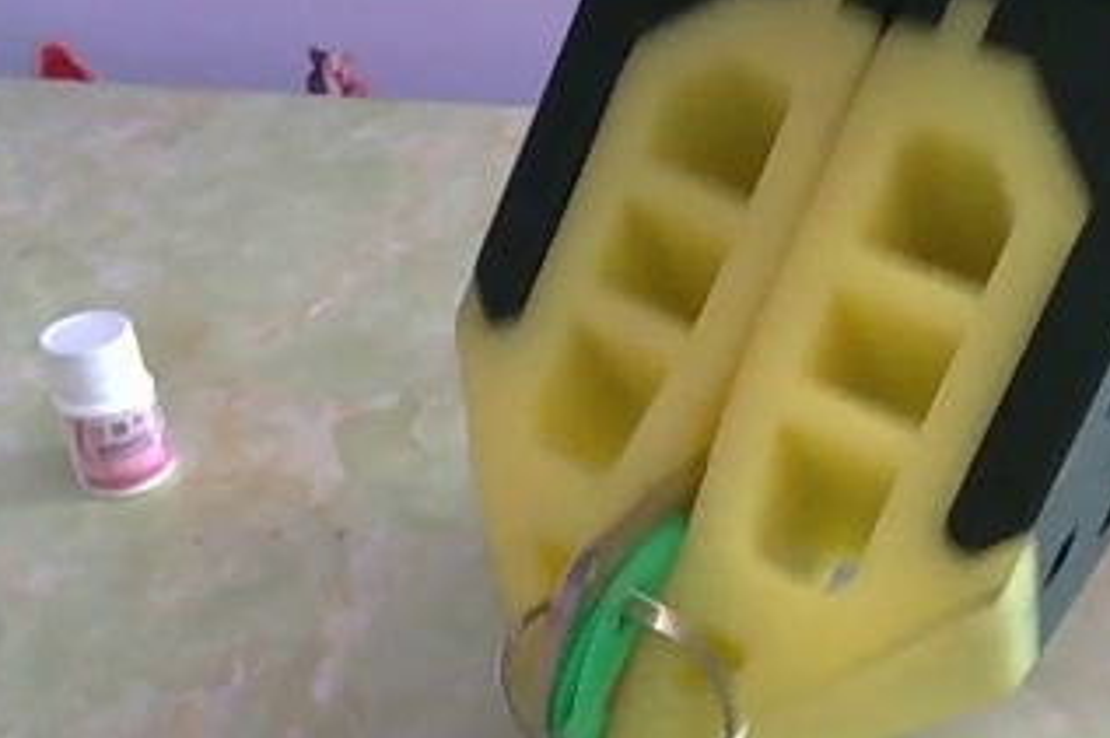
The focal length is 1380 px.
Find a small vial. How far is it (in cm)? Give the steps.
Position in the image: (103, 389)
Edge pixels: (78, 313), (134, 493)
Apparent span = sqrt((134 - 78)**2 + (493 - 313)**2) = 189 px
Physical span ~ 5.6 cm
Distance = focal length * physical span / apparent span = 1380 * 5.6 / 189 = 40.9 cm
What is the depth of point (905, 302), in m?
0.100
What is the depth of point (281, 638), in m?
0.363
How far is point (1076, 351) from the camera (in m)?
0.096
